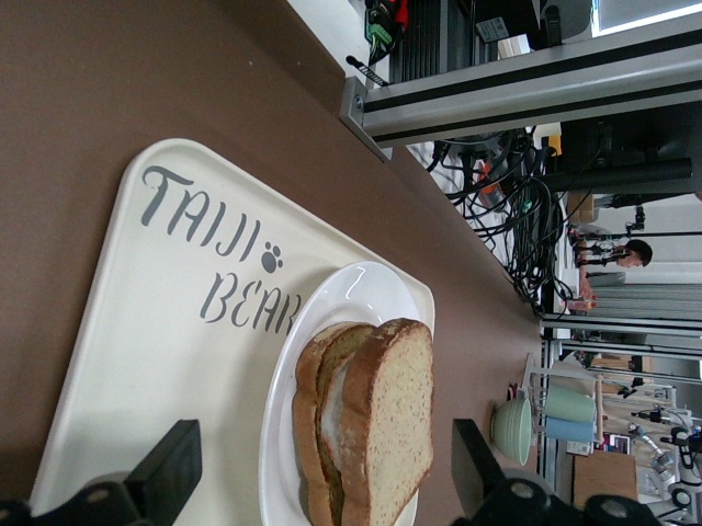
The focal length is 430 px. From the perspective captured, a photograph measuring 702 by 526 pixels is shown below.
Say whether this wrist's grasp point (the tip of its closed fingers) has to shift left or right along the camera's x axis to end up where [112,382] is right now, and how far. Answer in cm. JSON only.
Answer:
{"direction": "left", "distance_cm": 9.6}

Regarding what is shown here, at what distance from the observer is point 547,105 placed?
297mm

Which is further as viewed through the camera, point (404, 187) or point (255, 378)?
point (404, 187)

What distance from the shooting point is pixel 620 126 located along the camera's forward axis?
0.81 m

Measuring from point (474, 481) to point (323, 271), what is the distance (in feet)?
0.71

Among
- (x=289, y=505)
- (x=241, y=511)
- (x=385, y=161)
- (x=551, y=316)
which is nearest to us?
(x=241, y=511)

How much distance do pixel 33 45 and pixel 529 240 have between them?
100.1cm

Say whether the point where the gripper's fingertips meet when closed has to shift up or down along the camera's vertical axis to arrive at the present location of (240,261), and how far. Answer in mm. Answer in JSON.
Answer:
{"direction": "up", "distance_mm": 66}

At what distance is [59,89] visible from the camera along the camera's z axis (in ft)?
0.55

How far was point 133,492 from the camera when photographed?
0.11m

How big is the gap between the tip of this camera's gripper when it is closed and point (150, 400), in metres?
0.09

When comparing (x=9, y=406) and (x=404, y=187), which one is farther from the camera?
(x=404, y=187)

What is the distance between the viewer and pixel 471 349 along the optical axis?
0.67 metres

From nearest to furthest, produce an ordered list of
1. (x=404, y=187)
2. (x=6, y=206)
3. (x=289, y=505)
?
(x=6, y=206) < (x=289, y=505) < (x=404, y=187)

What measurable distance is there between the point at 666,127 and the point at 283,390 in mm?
887

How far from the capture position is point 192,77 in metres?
0.22

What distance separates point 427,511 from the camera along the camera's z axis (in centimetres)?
51.2

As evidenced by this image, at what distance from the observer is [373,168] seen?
39.5 centimetres

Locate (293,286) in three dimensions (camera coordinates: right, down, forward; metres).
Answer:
(-0.042, 0.013, 0.292)

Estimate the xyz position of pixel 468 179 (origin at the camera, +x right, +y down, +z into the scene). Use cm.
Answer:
(16.4, -12.8, 61.0)

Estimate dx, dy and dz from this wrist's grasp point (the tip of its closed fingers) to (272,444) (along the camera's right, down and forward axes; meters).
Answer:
(-0.037, 0.040, 0.082)

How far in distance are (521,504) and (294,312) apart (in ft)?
0.70

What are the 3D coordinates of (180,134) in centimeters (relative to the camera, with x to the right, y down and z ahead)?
(-9.0, -6.9, 21.7)

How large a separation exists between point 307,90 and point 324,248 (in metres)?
0.12

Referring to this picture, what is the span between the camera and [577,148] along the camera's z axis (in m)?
0.89

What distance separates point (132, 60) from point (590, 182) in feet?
3.02
